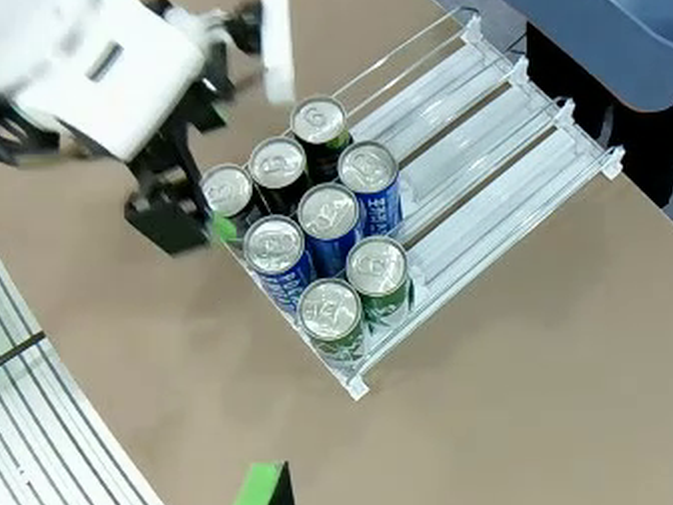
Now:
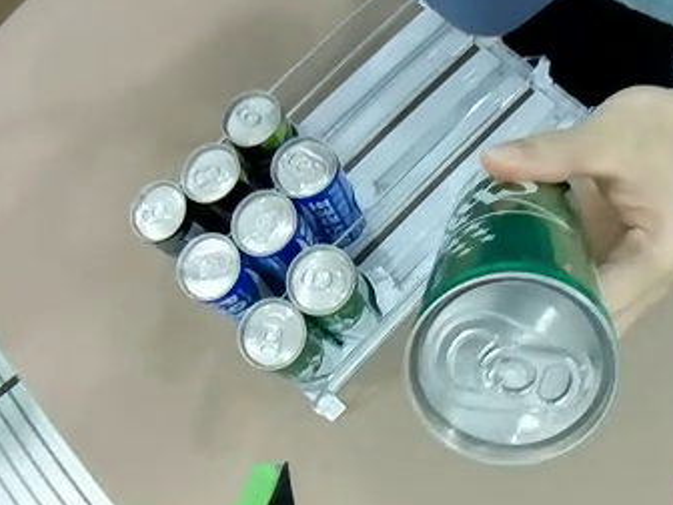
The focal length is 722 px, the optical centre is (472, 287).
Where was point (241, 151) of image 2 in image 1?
[306, 146]
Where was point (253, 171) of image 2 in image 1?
[313, 166]
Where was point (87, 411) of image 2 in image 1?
[115, 374]
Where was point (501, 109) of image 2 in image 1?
[528, 140]
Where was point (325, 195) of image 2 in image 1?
[383, 194]
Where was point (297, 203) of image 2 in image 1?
[359, 197]
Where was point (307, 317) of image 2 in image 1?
[362, 297]
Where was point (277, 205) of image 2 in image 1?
[341, 197]
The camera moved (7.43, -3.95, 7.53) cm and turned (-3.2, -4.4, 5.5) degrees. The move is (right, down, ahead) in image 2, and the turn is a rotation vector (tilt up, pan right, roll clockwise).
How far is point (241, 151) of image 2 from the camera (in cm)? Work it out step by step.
In image 1: (306, 146)
Lens distortion: too large to triangulate
Depth by eye ~ 57.4 cm
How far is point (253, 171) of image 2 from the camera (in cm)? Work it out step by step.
In image 1: (313, 166)
Lens distortion: too large to triangulate
Depth by eye ~ 59.9 cm
